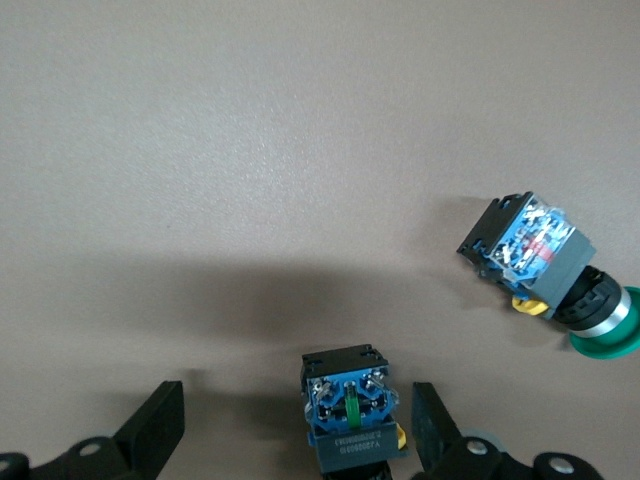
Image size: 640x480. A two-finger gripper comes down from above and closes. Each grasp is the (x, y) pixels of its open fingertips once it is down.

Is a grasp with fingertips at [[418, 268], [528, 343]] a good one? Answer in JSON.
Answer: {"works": false, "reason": "slips"}

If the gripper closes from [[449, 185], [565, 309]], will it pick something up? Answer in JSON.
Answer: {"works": true}

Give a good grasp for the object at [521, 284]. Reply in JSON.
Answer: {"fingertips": [[463, 322], [560, 180]]}

